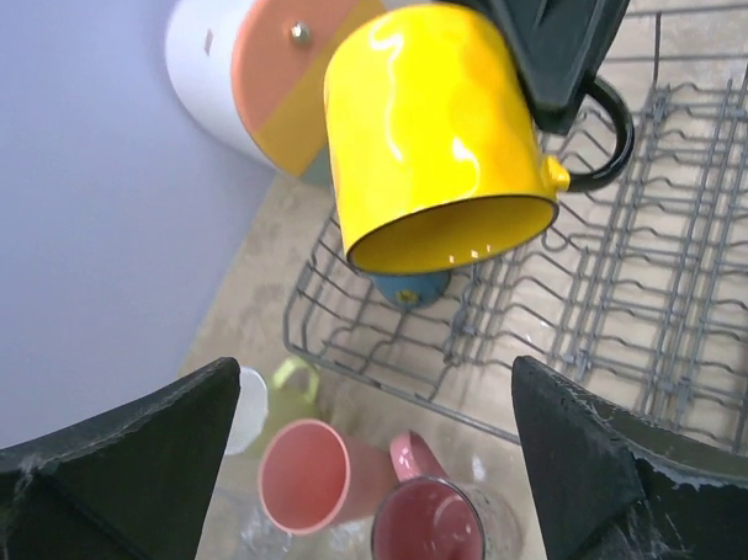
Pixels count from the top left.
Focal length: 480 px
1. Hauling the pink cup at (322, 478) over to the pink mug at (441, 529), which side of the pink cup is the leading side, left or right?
right
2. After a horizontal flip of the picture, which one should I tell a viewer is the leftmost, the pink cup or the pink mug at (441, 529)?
the pink mug
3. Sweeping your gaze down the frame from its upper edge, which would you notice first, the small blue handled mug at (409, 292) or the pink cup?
the small blue handled mug
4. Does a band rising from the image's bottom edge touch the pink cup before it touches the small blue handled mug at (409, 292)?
yes
